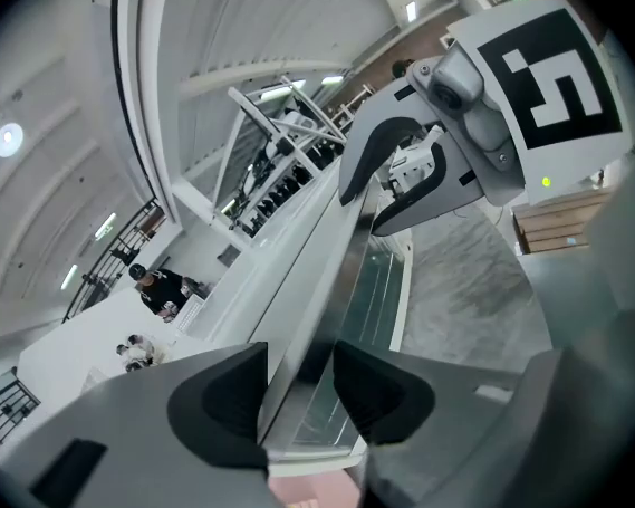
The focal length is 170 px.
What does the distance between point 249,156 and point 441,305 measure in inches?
84.77

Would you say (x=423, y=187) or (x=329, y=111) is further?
(x=329, y=111)

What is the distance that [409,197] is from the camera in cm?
12.0

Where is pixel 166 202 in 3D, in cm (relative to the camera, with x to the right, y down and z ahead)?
(-299.2, -105.6, 259.3)

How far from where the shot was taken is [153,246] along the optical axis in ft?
10.734

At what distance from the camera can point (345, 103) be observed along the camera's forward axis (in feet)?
13.778

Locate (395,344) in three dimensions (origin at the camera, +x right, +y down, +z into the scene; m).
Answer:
(0.127, 0.144, 0.242)

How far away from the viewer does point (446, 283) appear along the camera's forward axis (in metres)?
0.269

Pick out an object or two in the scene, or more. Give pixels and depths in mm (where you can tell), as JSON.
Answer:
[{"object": "door glass", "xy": [378, 295]}, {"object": "door handle", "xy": [323, 295], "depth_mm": 102}]

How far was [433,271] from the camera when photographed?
0.303 meters

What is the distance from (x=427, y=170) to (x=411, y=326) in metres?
2.152

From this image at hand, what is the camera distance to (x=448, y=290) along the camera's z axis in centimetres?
25.9

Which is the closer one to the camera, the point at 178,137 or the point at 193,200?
the point at 178,137

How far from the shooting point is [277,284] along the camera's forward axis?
0.124 metres

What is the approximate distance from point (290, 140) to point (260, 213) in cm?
212.5

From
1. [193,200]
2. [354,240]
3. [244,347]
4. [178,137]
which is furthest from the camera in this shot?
[193,200]

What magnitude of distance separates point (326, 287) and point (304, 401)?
67mm

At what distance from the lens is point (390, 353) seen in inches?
2.64
